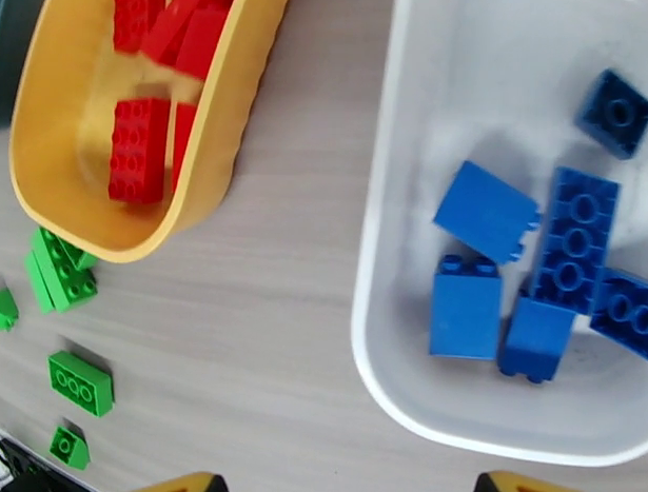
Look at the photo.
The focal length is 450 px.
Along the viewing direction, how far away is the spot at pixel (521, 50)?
around 188 mm

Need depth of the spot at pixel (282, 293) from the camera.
around 251 mm

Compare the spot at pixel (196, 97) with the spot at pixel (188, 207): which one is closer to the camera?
the spot at pixel (188, 207)

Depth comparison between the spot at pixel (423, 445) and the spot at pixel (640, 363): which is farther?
the spot at pixel (423, 445)

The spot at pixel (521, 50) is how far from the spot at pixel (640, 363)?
around 171 mm

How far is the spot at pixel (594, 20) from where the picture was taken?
around 170 mm

